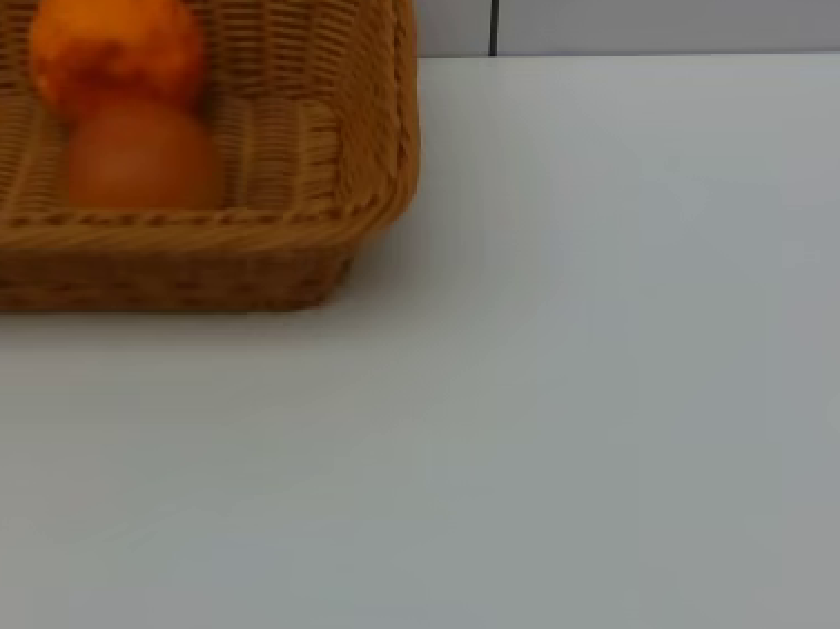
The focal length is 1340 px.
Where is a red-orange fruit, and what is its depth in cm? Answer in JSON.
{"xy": [143, 159], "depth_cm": 53.1}
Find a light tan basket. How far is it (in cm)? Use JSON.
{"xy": [21, 271], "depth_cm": 51.7}
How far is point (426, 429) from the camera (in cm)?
50.8
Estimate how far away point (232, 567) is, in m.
0.465
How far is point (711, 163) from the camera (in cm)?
61.6
